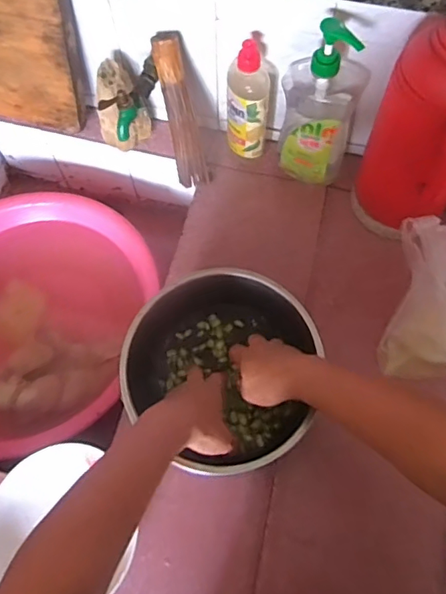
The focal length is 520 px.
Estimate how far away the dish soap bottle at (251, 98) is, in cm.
75.1
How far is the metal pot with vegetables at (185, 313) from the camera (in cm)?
62.4
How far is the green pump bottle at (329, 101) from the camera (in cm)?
71.7
